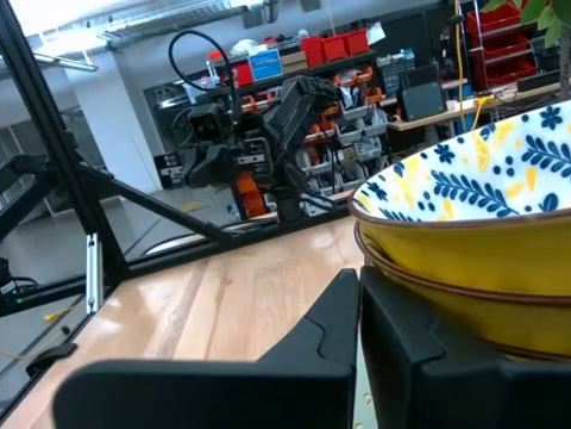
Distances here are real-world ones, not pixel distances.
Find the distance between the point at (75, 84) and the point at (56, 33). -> 56 cm
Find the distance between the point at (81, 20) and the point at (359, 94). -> 394 cm
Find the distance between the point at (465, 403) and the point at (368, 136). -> 254 cm
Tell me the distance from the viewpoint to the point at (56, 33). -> 463 cm
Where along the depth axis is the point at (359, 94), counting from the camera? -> 225 cm
